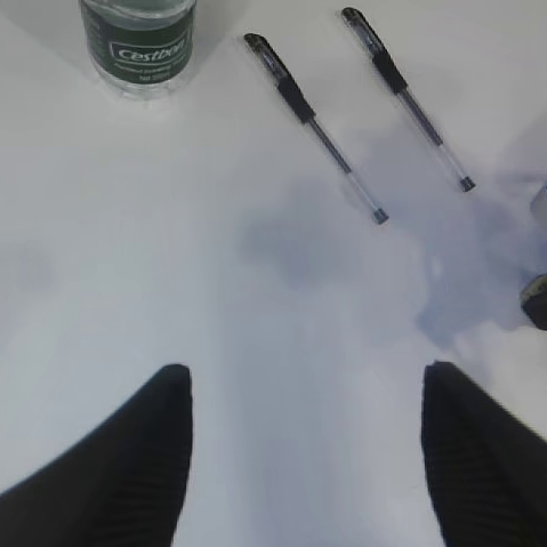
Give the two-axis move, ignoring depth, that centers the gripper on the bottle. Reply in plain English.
That's 8.2 centimeters left and 7.2 centimeters up.
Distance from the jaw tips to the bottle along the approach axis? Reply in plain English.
19.8 centimeters in the pointing direction.
